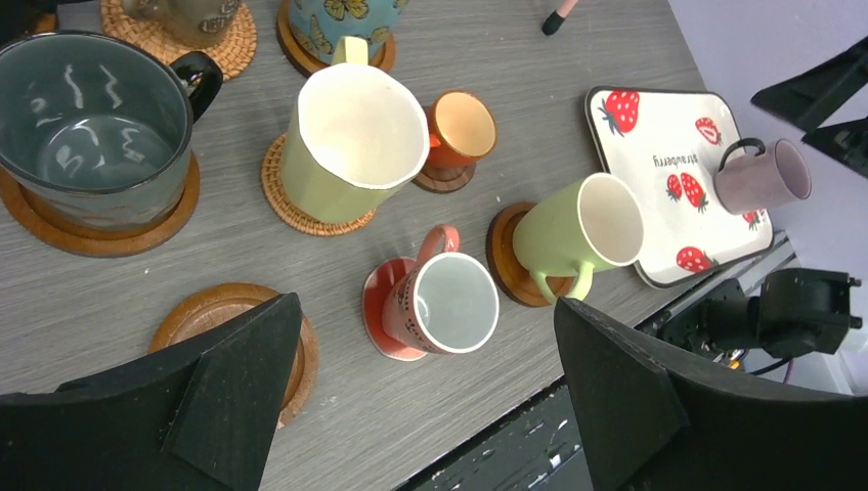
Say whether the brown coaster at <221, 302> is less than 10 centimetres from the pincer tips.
No
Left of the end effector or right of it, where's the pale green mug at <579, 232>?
right
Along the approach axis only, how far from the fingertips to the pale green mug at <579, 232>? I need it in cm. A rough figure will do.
15
